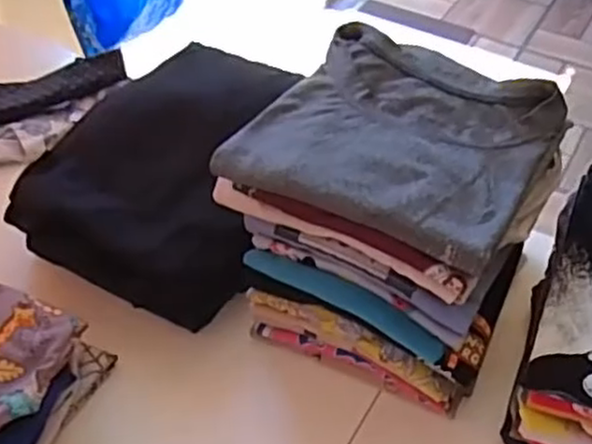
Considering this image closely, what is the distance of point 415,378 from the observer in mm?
587

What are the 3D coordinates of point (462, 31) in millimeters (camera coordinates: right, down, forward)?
(566, -643, 2407)

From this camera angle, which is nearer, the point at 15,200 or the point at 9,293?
the point at 9,293

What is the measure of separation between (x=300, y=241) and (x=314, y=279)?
3.3cm

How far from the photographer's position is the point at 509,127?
56.5 centimetres

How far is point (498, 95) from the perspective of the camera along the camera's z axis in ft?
1.915

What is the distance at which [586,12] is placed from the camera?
7.896 ft

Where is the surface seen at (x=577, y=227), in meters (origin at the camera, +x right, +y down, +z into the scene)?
(0.233, 0.004, 0.568)

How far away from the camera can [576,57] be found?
2281 millimetres

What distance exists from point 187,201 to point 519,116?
313 mm

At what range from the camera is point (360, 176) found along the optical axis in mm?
521

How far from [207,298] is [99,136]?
22.0 centimetres

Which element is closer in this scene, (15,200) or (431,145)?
(431,145)

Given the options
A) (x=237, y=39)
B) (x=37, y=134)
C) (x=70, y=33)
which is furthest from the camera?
(x=237, y=39)

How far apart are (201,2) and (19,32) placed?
1.182 m

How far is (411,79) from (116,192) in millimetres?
301

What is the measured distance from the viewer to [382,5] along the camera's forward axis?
253.9 centimetres

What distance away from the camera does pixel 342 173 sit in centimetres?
52.2

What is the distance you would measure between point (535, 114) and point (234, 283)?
1.019 ft

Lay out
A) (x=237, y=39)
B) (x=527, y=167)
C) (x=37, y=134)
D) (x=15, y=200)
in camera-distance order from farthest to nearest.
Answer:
1. (x=237, y=39)
2. (x=37, y=134)
3. (x=15, y=200)
4. (x=527, y=167)

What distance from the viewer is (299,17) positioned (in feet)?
7.877

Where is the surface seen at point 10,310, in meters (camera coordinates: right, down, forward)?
(-0.235, 0.076, 0.638)

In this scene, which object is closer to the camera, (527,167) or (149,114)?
(527,167)
